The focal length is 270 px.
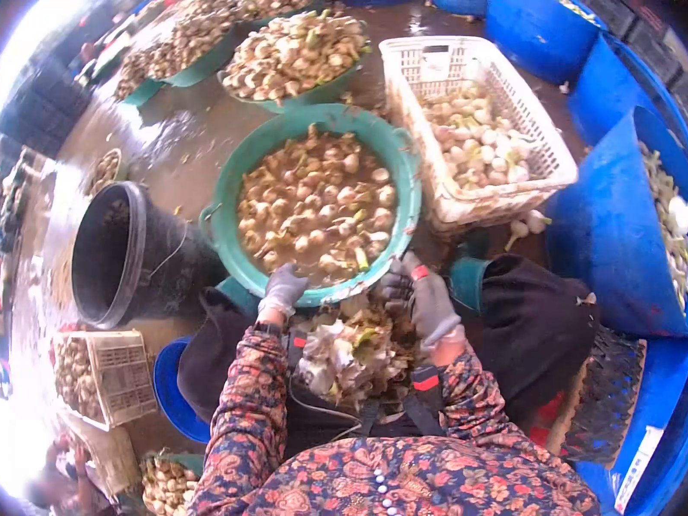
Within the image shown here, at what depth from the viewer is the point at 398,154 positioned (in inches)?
23.40

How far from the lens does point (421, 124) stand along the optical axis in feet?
1.60

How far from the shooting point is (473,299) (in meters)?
0.47

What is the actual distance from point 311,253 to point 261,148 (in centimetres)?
34.0

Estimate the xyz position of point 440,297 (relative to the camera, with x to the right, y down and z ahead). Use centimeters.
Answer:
(13.0, 5.2, 33.7)

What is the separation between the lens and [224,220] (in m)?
0.65

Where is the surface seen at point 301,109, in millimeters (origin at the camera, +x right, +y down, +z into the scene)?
(-123, -435, 683)

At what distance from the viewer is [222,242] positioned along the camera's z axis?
61.9cm

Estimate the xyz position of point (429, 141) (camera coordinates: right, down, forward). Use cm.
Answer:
(17.1, -23.4, 47.6)

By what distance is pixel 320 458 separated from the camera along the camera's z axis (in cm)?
22.5

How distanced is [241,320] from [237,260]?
0.19m

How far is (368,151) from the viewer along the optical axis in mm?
668

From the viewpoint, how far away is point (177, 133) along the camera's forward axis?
3.026ft

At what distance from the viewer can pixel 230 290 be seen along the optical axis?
1.764 feet
